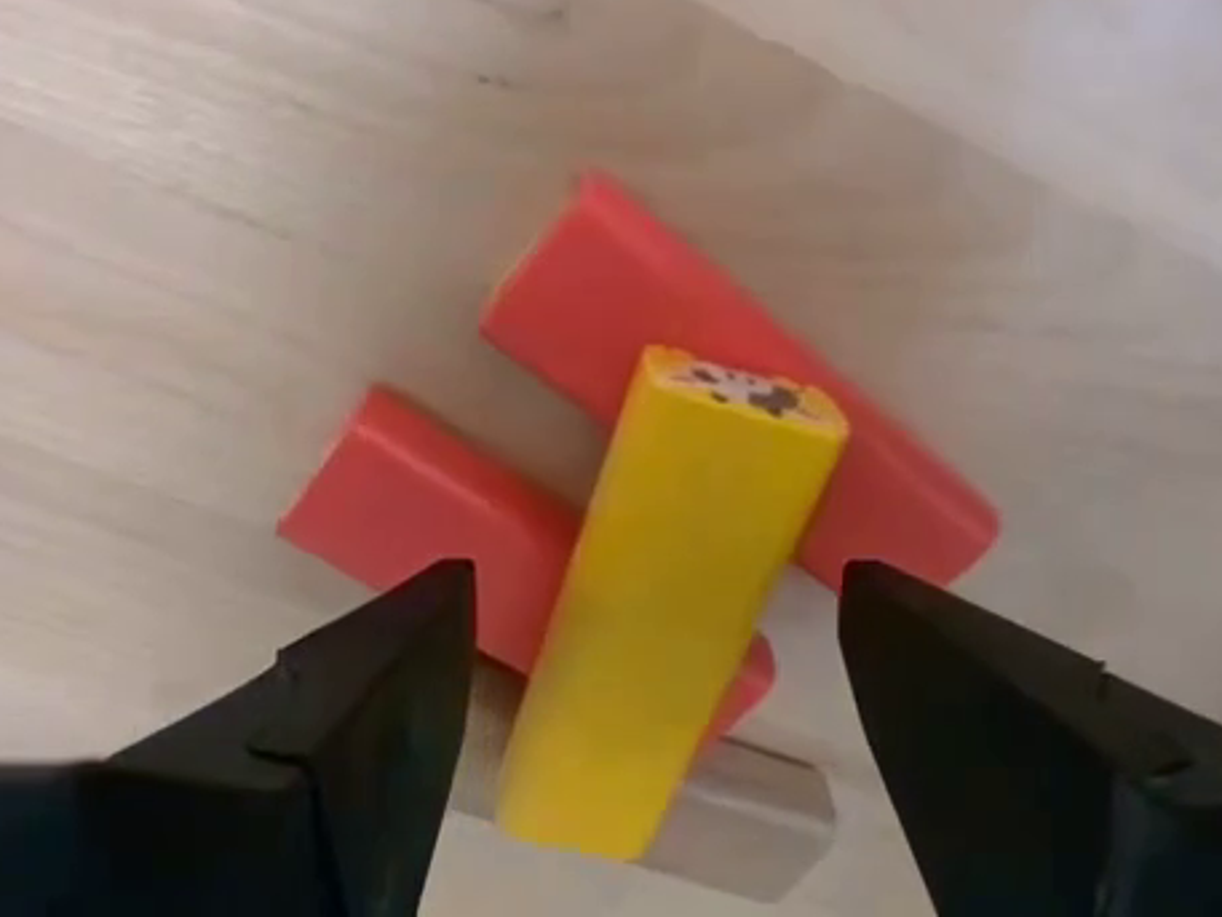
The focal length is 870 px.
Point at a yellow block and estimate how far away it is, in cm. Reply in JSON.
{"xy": [725, 445], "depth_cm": 9.9}
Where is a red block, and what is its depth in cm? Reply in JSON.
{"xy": [613, 290], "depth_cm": 10.8}
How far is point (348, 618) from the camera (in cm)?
8.4
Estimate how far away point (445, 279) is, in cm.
11.9
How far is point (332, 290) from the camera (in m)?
0.12
